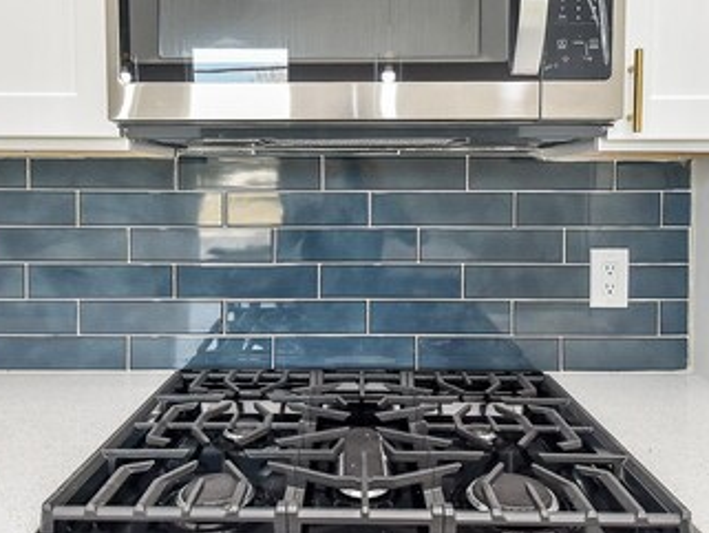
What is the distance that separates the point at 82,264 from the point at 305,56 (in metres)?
0.71

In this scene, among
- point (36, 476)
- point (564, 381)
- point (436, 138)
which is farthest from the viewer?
point (564, 381)

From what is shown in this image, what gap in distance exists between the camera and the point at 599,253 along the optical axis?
150 centimetres

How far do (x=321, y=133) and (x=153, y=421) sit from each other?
512mm

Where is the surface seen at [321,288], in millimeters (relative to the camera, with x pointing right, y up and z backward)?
(-65, -41, -1518)

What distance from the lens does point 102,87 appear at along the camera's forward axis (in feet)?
3.87

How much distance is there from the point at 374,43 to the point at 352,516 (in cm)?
62

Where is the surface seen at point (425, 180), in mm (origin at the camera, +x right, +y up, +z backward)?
(139, 171, -1487)

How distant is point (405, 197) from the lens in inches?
58.8

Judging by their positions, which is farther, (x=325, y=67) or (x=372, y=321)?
(x=372, y=321)

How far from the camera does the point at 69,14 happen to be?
1.16 meters

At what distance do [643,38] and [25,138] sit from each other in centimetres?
98

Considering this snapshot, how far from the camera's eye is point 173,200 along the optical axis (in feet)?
4.91

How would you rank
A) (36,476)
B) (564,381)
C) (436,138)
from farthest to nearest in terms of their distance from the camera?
(564,381), (436,138), (36,476)

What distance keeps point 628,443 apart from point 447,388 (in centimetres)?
34

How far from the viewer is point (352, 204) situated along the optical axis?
1497mm

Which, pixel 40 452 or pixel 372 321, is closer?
pixel 40 452

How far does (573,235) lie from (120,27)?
93cm

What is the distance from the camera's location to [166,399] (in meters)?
1.29

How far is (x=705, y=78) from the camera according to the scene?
1163mm

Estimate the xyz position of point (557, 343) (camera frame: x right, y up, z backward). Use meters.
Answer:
(0.40, -0.15, -1.53)

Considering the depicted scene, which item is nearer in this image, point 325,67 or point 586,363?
point 325,67

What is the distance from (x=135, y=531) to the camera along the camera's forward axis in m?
0.88
